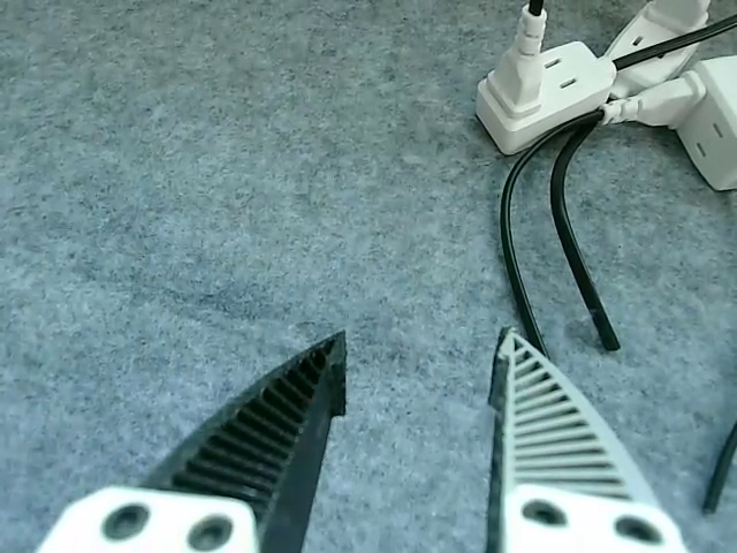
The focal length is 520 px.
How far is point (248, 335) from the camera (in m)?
0.190
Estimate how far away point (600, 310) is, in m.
0.187
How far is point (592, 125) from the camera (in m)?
0.217
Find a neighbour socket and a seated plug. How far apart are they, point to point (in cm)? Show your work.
Neighbour socket: pixel (720, 128), depth: about 20.2 cm
Seated plug: pixel (526, 39), depth: about 18.6 cm
Offset across the image: about 8.5 cm
Depth offset = 20.2 - 18.6 = 1.6 cm
Total distance = sqrt(offset across the image^2 + depth offset^2) = sqrt(8.5^2 + 1.6^2) = 8.6 cm
